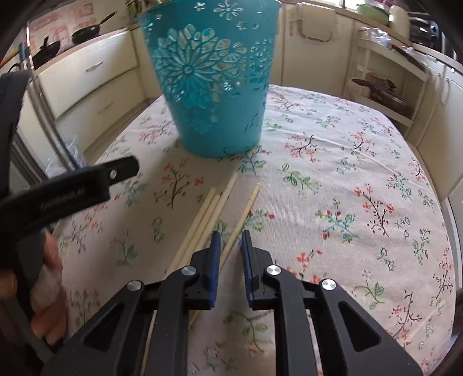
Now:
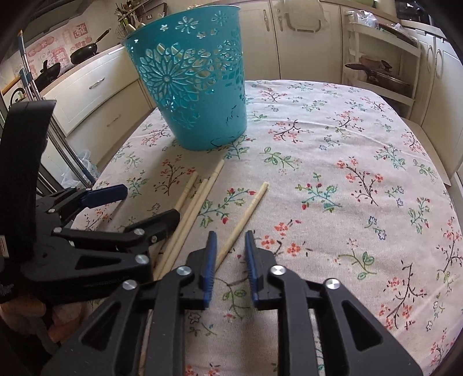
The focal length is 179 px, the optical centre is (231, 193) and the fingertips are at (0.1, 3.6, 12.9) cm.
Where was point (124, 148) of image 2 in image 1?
[118, 142]
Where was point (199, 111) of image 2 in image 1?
[218, 114]
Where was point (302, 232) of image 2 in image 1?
[323, 263]
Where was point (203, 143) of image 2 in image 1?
[215, 149]
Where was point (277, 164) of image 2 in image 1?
[297, 185]
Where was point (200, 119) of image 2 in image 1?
[217, 124]
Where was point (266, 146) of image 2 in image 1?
[284, 163]
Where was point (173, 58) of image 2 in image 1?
[201, 46]
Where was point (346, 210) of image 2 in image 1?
[362, 241]
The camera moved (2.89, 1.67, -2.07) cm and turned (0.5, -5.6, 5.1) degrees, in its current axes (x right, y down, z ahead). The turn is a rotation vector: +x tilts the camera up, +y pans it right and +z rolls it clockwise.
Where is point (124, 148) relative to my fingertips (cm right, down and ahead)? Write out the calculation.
In image 1: (118, 142)
Lens distortion: too large to triangulate
Depth ≈ 25.5 cm
Right of the camera ≈ -18.0 cm
Down from the camera ≈ -7.6 cm
Offset = (right, down, depth) - fingertips = (-18.0, -7.6, 25.5) - (0.1, 3.6, 12.9) = (-18.1, -11.2, 12.6) cm
Between the fingers? no
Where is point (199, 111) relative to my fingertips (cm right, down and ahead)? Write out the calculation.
In image 1: (218, 114)
Lens distortion: small
Corrected for the turn = (218, 114) rotated by (-0.5, 5.6, -5.1) degrees = (229, 117)
Shift in x = 229 - 199 = 30 px
Pixels from centre = 229 - 231 = -2 px
Depth = (focal length · move right - pixels from centre · move ahead) / shift = (179 · 2.89 - (-2) · (-2.07)) / 30 = (517.31 - 4.14) / 30 = 513.17 / 30 = 17.1 cm
Right of the camera ≈ -3.4 cm
Down from the camera ≈ -8.7 cm
Offset = (right, down, depth) - fingertips = (-3.4, -8.7, 17.1) - (0.1, 3.6, 12.9) = (-3.5, -12.3, 4.2) cm
Between the fingers? no
